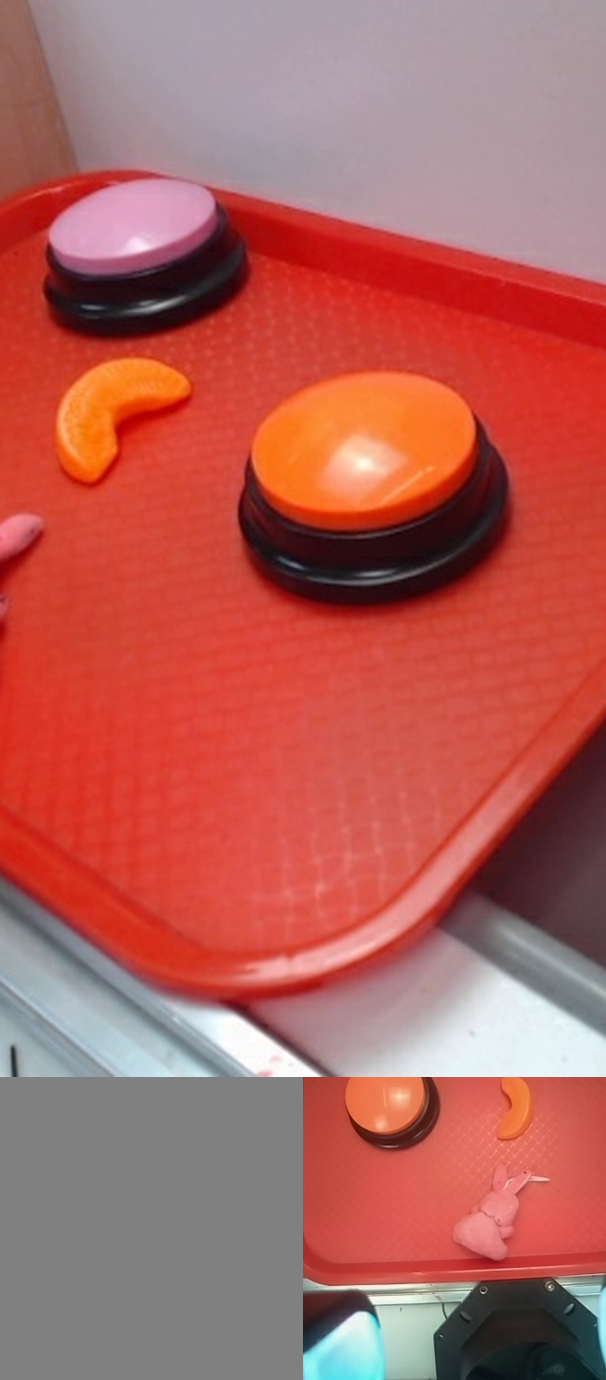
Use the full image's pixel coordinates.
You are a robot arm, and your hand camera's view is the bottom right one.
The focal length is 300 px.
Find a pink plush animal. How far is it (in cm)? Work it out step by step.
Position in the image: (491, 1221)
Opposite edges: (476, 1252), (504, 1166)
Span in pixels = sqrt((504 - 476)^2 + (1252 - 1166)^2) = 90 px
Physical span ≈ 8.3 cm
Distance = focal length * physical span / span in pixels = 300 * 8.3 / 90 = 27.7 cm
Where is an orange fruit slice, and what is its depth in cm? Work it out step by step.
Position in the image: (516, 1110)
Opposite edges: (513, 1137), (517, 1077)
Span in pixels = sqrt((517 - 513)^2 + (1137 - 1077)^2) = 60 px
Physical span ≈ 5.6 cm
Distance = focal length * physical span / span in pixels = 300 * 5.6 / 60 = 28.0 cm
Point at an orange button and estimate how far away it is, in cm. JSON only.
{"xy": [383, 1094], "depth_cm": 25.0}
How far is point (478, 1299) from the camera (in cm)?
26.9
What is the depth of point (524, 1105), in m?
0.270
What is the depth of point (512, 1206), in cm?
25.9
